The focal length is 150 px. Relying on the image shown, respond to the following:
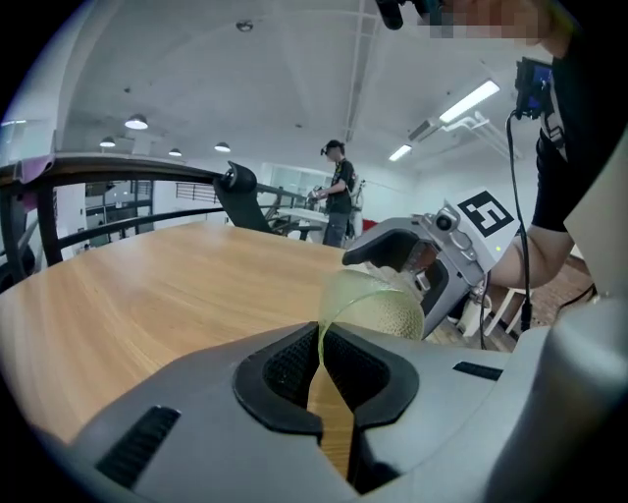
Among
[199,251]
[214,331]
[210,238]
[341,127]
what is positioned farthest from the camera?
[341,127]

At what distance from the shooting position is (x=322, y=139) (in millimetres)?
4098

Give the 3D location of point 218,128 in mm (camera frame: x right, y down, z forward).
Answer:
(-3215, -3964, 3452)

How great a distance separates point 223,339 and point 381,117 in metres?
4.449

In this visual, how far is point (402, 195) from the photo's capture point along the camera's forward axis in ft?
15.619

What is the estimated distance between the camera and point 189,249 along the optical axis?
1.110 feet

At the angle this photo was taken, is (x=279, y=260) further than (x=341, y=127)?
No

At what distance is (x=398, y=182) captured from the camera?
463.3cm

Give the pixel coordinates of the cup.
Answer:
(378, 305)

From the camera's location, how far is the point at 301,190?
491.4cm

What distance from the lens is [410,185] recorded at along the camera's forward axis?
4594mm

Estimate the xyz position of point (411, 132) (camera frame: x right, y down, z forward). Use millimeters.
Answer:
(2373, -2993, 2780)

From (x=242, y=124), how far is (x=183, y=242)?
542.0cm

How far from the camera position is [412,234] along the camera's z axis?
16.1 cm

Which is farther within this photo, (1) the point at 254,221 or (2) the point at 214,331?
(1) the point at 254,221

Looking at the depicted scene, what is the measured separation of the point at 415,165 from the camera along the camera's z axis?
421.8 centimetres

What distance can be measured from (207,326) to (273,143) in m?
5.415

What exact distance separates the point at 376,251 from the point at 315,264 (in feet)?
0.924

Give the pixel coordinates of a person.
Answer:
[340,202]
